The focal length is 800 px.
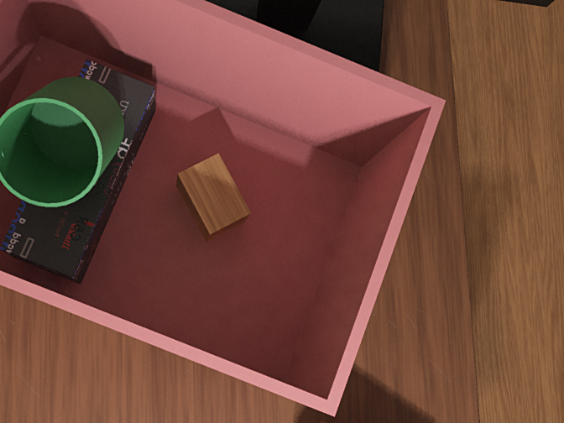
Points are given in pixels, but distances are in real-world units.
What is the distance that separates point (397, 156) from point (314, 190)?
0.533 ft

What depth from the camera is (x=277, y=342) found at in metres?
0.802

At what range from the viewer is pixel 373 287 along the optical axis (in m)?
0.604

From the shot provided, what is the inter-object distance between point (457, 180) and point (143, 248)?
0.342 m

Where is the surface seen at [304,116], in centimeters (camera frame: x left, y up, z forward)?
(-2.1, 9.1, 76.2)

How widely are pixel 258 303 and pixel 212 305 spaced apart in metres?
0.046

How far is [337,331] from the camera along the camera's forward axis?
641mm

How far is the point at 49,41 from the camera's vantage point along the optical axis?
0.817 meters

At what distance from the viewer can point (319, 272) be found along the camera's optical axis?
0.821 m

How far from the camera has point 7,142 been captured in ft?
2.091

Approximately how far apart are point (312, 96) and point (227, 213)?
0.138 metres

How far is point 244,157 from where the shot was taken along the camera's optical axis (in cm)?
82.8

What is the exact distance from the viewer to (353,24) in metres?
0.864

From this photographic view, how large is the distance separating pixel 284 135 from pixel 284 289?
0.162m

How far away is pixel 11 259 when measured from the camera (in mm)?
775

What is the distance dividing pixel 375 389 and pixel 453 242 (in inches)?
6.89

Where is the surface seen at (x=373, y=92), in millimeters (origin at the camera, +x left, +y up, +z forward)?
(-74, 96, 651)

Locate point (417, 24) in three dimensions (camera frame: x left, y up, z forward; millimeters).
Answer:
(-149, 206, 887)
